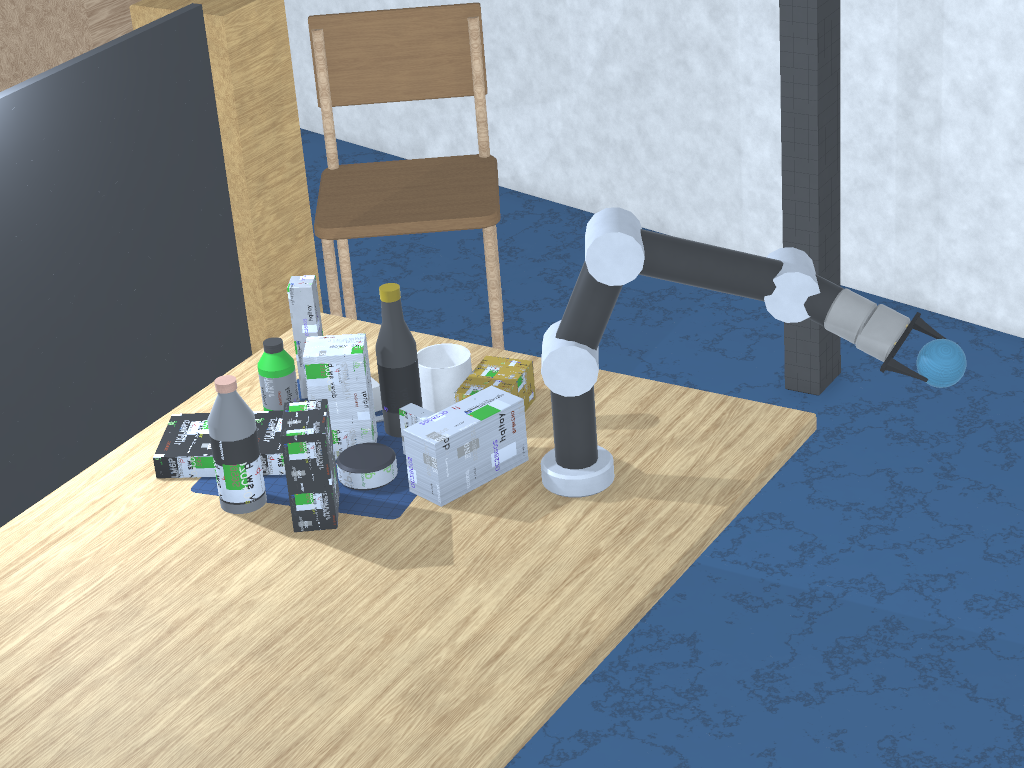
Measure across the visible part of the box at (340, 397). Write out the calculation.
Real span ≈ 16.7 cm
Edge pixels: (333, 335), (346, 448)
Apparent span = √((346 - 333)² + (448 - 335)²) = 114 px
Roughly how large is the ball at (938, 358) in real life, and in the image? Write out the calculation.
Real span ≈ 6.3 cm
Edge pixels: (927, 344), (956, 381)
Apparent span = √((956 - 927)² + (381 - 344)²) = 47 px
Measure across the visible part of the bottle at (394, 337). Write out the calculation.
Real span ≈ 18.8 cm
Edge pixels: (388, 283), (402, 406)
Apparent span = √((402 - 388)² + (406 - 283)²) = 124 px
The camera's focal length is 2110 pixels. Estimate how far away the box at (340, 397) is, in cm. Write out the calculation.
Distance = focal length · real span / apparent span = 2110 · 16.7 / 114 = 309.1 cm
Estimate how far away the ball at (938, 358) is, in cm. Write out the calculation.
Distance = focal length · real span / apparent span = 2110 · 6.3 / 47 = 282.8 cm
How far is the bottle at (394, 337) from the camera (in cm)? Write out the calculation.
Distance = focal length · real span / apparent span = 2110 · 18.8 / 124 = 319.9 cm
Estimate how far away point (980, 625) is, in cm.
411.5
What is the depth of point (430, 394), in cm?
316.1
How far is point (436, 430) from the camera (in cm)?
292.4
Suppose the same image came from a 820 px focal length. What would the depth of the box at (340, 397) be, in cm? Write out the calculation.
Distance = focal length · real span / apparent span = 820 · 16.7 / 114 = 120.1 cm
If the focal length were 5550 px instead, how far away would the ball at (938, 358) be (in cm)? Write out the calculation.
Distance = focal length · real span / apparent span = 5550 · 6.3 / 47 = 743.9 cm
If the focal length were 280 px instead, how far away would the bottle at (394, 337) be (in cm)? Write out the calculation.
Distance = focal length · real span / apparent span = 280 · 18.8 / 124 = 42.5 cm
